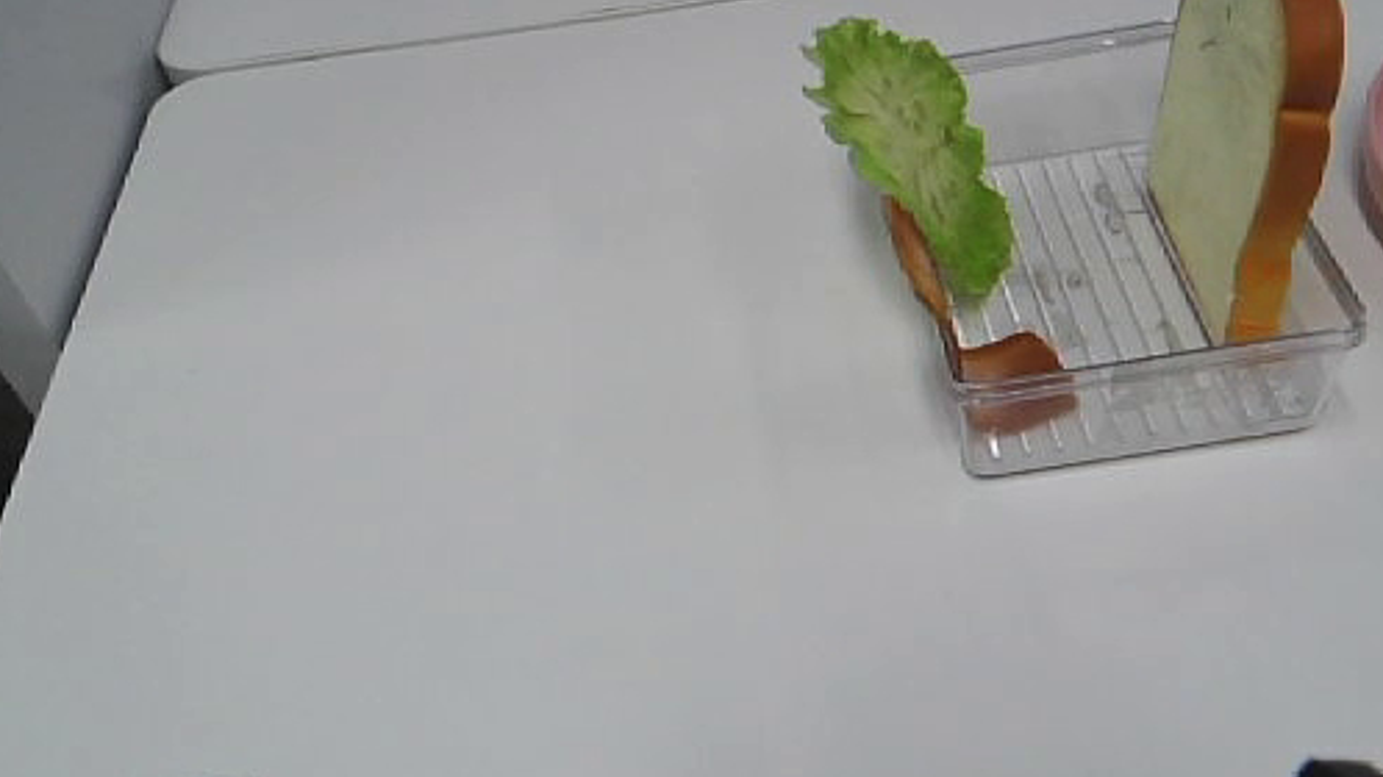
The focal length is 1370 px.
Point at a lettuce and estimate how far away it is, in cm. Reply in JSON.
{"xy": [895, 95], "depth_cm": 53.0}
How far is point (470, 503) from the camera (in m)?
0.49
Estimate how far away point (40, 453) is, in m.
0.52
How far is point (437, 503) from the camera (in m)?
0.49
